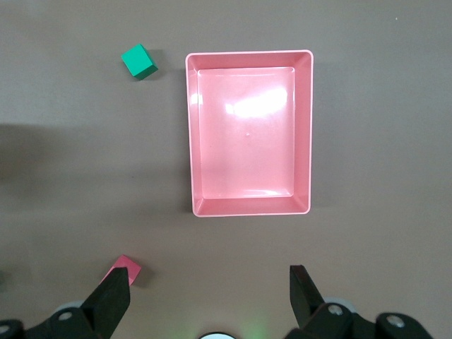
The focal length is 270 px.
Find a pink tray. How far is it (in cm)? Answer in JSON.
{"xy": [251, 211], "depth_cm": 58.3}
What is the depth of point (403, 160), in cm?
63.9
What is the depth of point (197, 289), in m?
0.702
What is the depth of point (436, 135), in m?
0.628
